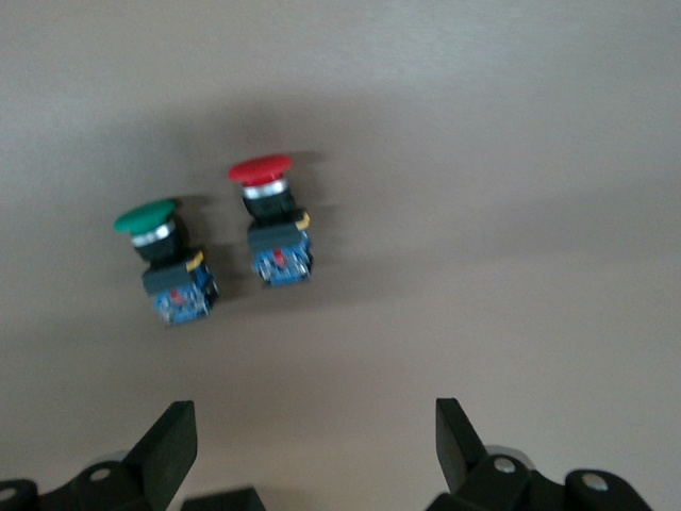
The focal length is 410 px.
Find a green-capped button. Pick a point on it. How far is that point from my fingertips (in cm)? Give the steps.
Where the fingertips would meet: at (315, 407), depth: about 16.4 cm
Green-capped button: at (147, 217), depth: about 25.4 cm
Ahead = object depth - fingertip depth = 25.4 - 16.4 = 9.0 cm
Right of the fingertips: about -11.0 cm
Down from the fingertips: about -8.4 cm
Distance = sqrt(ahead^2 + right^2 + down^2) = sqrt(9.0^2 + (-11.0)^2 + (-8.4)^2) = 16.5 cm
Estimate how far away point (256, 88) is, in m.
0.25
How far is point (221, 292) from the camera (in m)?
0.30
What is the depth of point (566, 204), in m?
0.27
